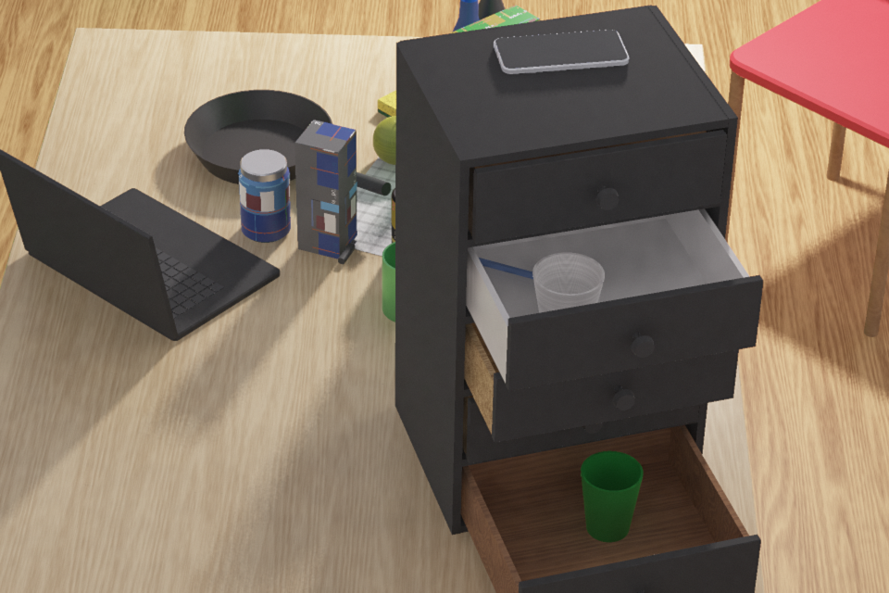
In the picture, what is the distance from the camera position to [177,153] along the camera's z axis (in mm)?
3859

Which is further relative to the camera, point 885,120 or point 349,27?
point 349,27

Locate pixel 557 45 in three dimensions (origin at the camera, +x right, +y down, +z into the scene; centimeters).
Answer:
(14.2, -31.3, 298.5)

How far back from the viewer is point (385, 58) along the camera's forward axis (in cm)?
410.0

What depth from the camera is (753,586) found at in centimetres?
303.1

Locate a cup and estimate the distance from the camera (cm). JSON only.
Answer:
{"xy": [567, 281], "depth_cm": 292.5}

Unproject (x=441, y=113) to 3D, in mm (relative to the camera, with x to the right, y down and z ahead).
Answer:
(-4, -220, 2871)

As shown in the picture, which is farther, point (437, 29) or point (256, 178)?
point (437, 29)

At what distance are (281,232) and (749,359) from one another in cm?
126.7

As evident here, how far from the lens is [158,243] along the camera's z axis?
3641 millimetres

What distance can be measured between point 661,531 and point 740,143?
2.177 m

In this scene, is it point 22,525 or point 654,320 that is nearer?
point 654,320

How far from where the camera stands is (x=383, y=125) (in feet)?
12.485

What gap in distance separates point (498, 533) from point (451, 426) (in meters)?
0.150

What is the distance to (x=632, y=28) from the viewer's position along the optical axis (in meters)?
3.038

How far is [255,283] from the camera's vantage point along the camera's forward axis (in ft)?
11.687

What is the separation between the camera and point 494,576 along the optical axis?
119.86 inches

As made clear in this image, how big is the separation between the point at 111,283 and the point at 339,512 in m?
0.556
